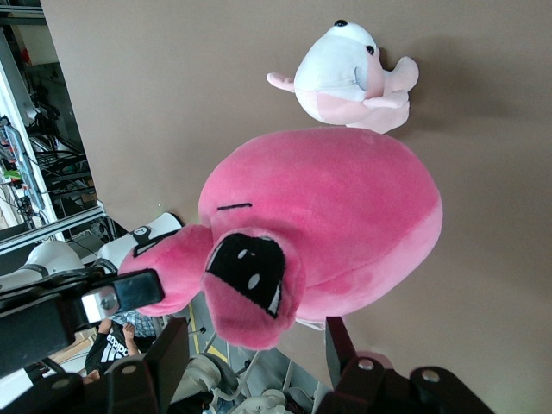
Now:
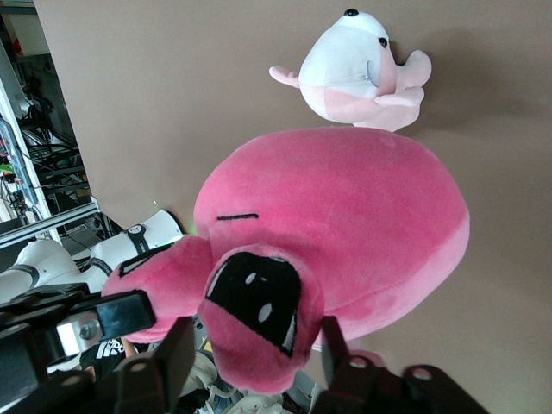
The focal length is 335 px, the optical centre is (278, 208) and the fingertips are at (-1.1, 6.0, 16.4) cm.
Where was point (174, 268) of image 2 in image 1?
[180, 250]
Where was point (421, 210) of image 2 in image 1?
[393, 198]
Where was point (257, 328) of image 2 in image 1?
[247, 293]
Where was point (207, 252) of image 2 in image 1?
[208, 237]
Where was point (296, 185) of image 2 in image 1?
[284, 178]
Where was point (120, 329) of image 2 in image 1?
[134, 302]
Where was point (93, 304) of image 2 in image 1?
[111, 280]
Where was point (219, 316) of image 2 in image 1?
[215, 284]
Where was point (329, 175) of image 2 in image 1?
[313, 168]
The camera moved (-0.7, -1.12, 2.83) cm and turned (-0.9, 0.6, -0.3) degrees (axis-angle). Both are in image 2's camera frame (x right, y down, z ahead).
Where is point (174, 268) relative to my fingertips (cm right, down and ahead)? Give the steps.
In image 1: (180, 250)
Lens distortion: small
Corrected for the turn = (180, 250) rotated by (0.9, -0.6, 0.3) degrees = (176, 244)
Shift in y = 244 - 268 = -24 px
Pixels from centre = 244 - 208 = 36 px
Depth = (focal length · move down - pixels from centre · move ahead) / shift = (335 · (-1.12) - 36 · 2.83) / (-24) = (-375.2 - 101.88) / (-24) = -477.08 / (-24) = 19.9 cm
Right of the camera = (x - centre x) · depth / focal length = (174 - 278) · 19.9 / 335 = -6.2 cm
Down from the camera = (y - centre y) · depth / focal length = (268 - 208) · 19.9 / 335 = 3.6 cm
Offset = (right, down, depth) - fingertips = (-6.2, 3.6, 19.9) - (-1.1, 6.0, 16.4) = (-5.1, -2.4, 3.5) cm
Between the fingers? no
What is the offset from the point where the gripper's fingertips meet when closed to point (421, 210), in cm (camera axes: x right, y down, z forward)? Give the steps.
In image 1: (393, 198)
Lens distortion: small
Corrected for the turn = (393, 198) rotated by (0.9, -0.6, 0.3) degrees = (389, 193)
Shift in x = 389 - 421 = -32 px
Pixels from centre = 389 - 278 = 111 px
Depth = (focal length · move right - pixels from centre · move ahead) / shift = (335 · (-0.7) - 111 · 2.83) / (-32) = (-234.5 - 314.13) / (-32) = -548.63 / (-32) = 17.1 cm
Right of the camera = (x - centre x) · depth / focal length = (421 - 278) · 17.1 / 335 = 7.3 cm
Down from the camera = (y - centre y) · depth / focal length = (210 - 208) · 17.1 / 335 = 0.1 cm
Offset = (right, down, depth) - fingertips = (7.3, 0.1, 17.1) - (-1.1, 6.0, 16.4) = (8.4, -5.9, 0.7) cm
Between the fingers? no
